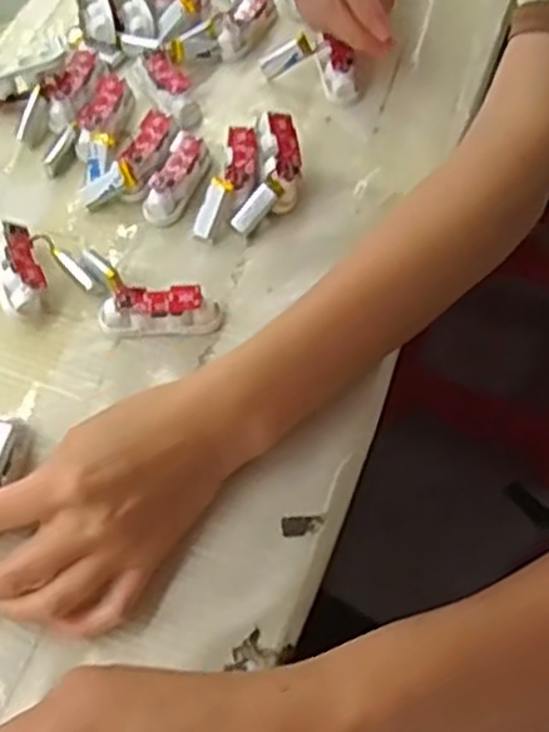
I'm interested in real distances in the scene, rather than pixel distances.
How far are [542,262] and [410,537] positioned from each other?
478 mm

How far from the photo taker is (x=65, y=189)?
0.50 metres

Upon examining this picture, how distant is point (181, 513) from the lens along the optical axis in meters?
0.36

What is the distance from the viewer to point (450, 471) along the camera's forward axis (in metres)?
1.20

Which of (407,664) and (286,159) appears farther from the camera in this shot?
(286,159)

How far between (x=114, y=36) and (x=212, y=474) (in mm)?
317

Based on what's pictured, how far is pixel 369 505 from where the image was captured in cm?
124.1

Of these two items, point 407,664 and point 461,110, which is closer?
point 407,664

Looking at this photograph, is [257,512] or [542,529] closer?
[257,512]

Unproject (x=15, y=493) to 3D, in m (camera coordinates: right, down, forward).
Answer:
(-0.108, 0.053, 0.346)

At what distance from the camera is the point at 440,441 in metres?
1.21

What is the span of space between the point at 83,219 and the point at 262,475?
18.8 cm

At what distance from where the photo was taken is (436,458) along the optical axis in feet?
3.97

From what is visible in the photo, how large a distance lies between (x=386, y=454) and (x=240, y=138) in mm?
806

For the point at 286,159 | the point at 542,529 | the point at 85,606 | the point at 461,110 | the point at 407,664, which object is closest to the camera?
the point at 407,664

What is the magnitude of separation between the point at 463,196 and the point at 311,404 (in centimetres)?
12.5

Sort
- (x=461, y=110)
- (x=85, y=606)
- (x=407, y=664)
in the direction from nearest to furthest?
1. (x=407, y=664)
2. (x=85, y=606)
3. (x=461, y=110)

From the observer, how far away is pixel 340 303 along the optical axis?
39.7 centimetres

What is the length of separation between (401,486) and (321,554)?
0.87m

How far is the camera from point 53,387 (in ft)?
1.39

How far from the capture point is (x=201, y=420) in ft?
1.19

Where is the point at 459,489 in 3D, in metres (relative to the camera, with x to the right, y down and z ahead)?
(0.264, 0.177, 1.205)

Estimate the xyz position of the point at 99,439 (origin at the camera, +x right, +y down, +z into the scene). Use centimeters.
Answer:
(-7.3, 3.0, 34.5)
